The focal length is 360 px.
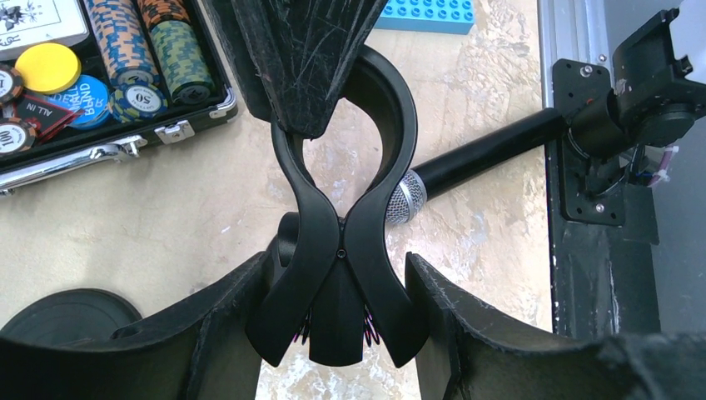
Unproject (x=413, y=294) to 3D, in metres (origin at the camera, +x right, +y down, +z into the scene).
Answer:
(0.019, 0.031, 0.123)

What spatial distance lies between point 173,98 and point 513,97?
0.36 m

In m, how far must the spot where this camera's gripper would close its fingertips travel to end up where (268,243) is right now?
0.19

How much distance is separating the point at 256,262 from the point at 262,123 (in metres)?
0.26

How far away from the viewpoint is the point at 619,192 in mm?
389

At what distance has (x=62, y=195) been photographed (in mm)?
312

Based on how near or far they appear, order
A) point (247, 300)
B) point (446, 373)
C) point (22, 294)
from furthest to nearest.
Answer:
point (22, 294), point (247, 300), point (446, 373)

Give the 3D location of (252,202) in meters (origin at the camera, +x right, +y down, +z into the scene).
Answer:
(-0.100, -0.001, 0.337)

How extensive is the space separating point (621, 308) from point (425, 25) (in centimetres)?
36.8

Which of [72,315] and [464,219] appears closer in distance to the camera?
[72,315]

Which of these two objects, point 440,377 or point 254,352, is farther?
point 254,352

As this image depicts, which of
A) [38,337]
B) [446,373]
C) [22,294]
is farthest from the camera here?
[22,294]

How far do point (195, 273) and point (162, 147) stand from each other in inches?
4.93

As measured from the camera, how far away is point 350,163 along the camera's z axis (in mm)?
362

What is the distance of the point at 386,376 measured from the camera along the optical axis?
31.4 cm

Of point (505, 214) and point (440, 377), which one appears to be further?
point (505, 214)

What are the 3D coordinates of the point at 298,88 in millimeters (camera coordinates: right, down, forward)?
(-16, -30, 94)

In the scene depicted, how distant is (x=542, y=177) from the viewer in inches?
15.50

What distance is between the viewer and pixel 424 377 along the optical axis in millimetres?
107

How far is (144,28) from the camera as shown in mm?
335

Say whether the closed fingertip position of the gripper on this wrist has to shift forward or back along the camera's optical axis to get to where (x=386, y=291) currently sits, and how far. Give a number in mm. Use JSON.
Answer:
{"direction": "back", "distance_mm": 46}

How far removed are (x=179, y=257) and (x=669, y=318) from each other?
1.586 feet

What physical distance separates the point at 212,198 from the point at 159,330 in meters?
0.28

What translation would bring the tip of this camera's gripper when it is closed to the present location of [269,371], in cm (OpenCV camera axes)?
(-6.7, 11.8, 15.2)

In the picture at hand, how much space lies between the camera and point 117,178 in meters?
0.32

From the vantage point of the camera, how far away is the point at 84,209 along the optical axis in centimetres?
31.2

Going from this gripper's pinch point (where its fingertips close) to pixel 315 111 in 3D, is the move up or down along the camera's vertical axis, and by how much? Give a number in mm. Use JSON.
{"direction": "up", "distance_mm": 49}
